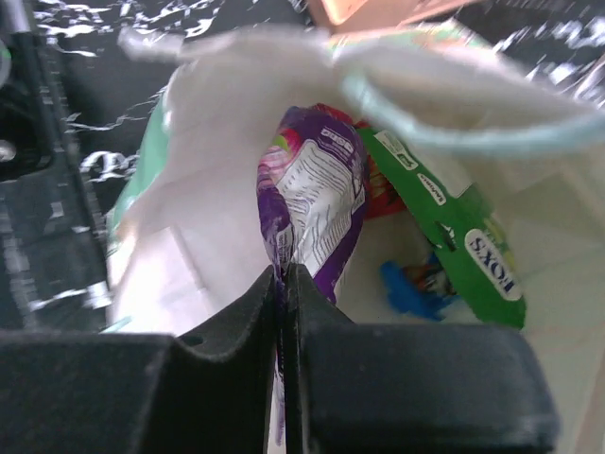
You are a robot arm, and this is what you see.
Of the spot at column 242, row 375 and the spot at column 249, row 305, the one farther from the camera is the spot at column 249, row 305.
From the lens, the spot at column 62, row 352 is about 3.2 cm away.
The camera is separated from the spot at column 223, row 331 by 8.0 cm.
